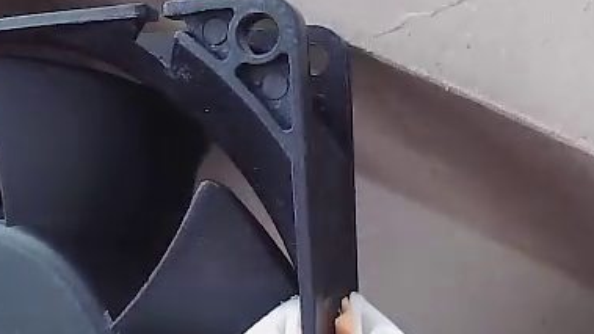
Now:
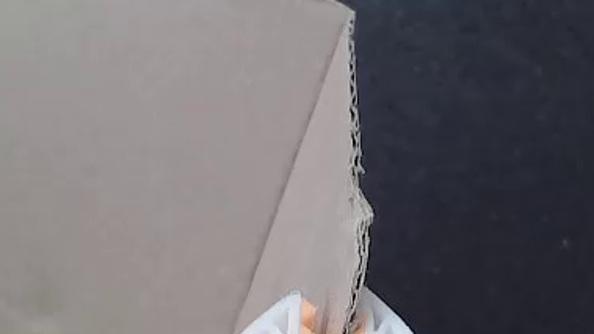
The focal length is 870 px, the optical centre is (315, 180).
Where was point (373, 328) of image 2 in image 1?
moved
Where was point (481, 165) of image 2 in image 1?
out of view
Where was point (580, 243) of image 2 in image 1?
out of view
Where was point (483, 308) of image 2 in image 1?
out of view
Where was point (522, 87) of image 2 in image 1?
out of view
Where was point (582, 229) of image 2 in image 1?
out of view
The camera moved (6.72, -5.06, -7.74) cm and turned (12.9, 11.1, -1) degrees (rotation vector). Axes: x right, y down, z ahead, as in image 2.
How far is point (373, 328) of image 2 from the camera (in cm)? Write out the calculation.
In image 1: it moved, so can't triangulate
Estimated depth ≈ 13.7 cm
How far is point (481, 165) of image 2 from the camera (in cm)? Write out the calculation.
In image 1: out of view, so can't triangulate
Estimated depth ≈ 33.6 cm
